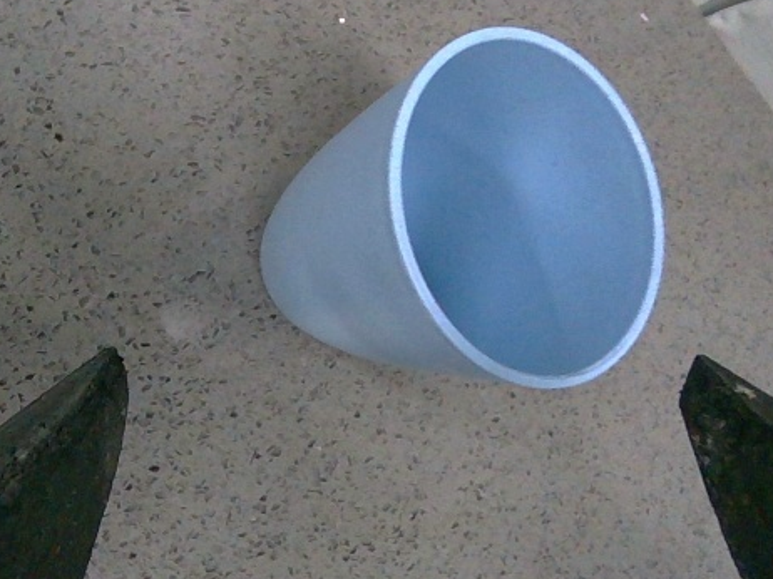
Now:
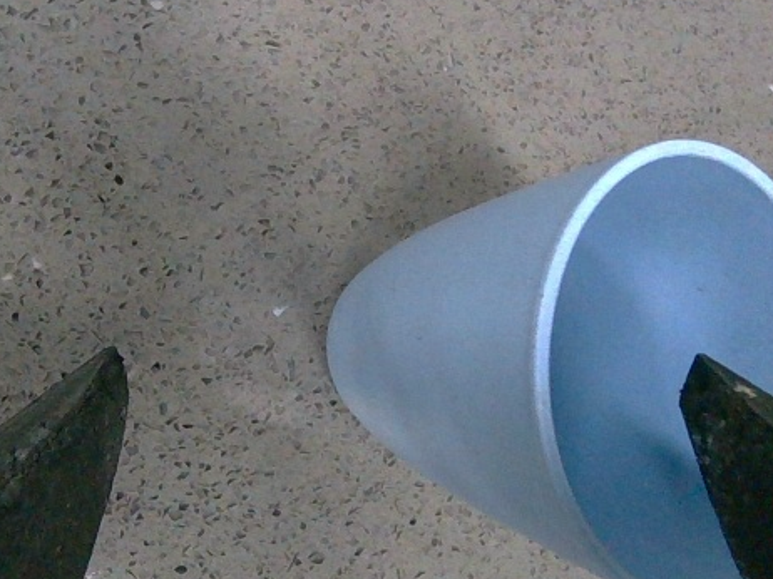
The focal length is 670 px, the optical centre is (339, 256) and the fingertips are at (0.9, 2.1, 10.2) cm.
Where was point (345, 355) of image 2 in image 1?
[277, 273]
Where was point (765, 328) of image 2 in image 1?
[602, 186]
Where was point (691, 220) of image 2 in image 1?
[530, 102]
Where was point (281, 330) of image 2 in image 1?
[219, 256]
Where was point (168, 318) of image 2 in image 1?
[116, 253]
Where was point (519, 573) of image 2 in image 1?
[459, 453]
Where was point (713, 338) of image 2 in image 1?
[569, 204]
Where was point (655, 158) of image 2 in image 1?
[472, 44]
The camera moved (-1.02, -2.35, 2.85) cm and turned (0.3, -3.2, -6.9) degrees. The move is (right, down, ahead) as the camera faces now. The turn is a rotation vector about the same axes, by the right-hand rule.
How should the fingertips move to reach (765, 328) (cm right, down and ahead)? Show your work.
Same point in image 1: (602, 186)
Lens distortion: small
Corrected for the turn = (602, 186) rotated by (-0.3, 3.2, 6.9) degrees = (653, 223)
Parallax in x = 653 - 765 = -112 px
Pixels from centre = 653 - 339 = 314 px
Depth = (focal length * move right - pixels from centre * move ahead) / parallax = (670 * (-1.02) - 314 * 2.85) / (-112) = (-683.4 - 894.9) / (-112) = -1578.3 / (-112) = 14.1 cm
Right of the camera = (x - centre x) * depth / focal length = (765 - 339) * 14.1 / 670 = 9.0 cm
Down from the camera = (y - centre y) * depth / focal length = (328 - 256) * 14.1 / 670 = 1.5 cm
Offset = (right, down, depth) - fingertips = (9.0, 1.5, 14.1) - (0.9, 2.1, 10.2) = (8.1, -0.6, 3.9) cm
If I closed now, would that point be between the fingertips? no
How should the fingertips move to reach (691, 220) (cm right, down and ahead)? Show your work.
Same point in image 1: (530, 102)
Lens distortion: small
Corrected for the turn = (530, 102) rotated by (-0.3, 3.2, 6.9) degrees = (588, 130)
Parallax in x = 588 - 691 = -103 px
Pixels from centre = 588 - 339 = 249 px
Depth = (focal length * move right - pixels from centre * move ahead) / parallax = (670 * (-1.02) - 249 * 2.85) / (-103) = (-683.4 - 709.65) / (-103) = -1393.05 / (-103) = 13.5 cm
Right of the camera = (x - centre x) * depth / focal length = (691 - 339) * 13.5 / 670 = 7.1 cm
Down from the camera = (y - centre y) * depth / focal length = (220 - 256) * 13.5 / 670 = -0.7 cm
Offset = (right, down, depth) - fingertips = (7.1, -0.7, 13.5) - (0.9, 2.1, 10.2) = (6.2, -2.8, 3.3) cm
If I closed now, would that point be between the fingertips? no
